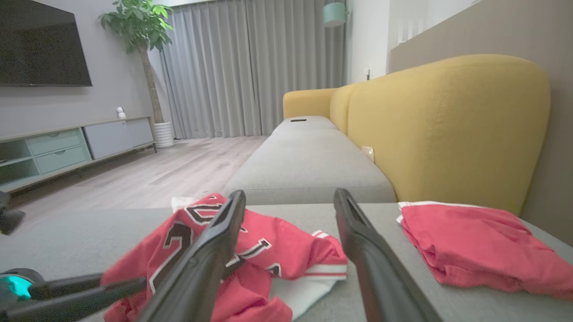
Q1. Estimate the camera's range to the surface at <496, 141>. Roughly is fine.
A1. 52 cm

Q2. Tell me how far into the scene the surface at <281, 43> sits, measured from the camera. Roughly is fine.
A2. 340 cm

Q3. Distance of the surface at <96, 87> from the lens? Roughly is fine.
A3. 247 cm

Q4. Give an estimate of the distance between the surface at <365, 108> and the surface at <88, 253>. Roughly is fine.
A4. 117 cm

Q5. What depth does the camera see the surface at <377, 120> at? Roughly is fine.
A5. 92 cm

Q6. For the surface at <108, 31> and the surface at <365, 108>, which is farther from the camera?
A6. the surface at <108, 31>

Q7. At what distance from the camera does the surface at <88, 253> appear? Roughly is fine.
A7. 35 cm

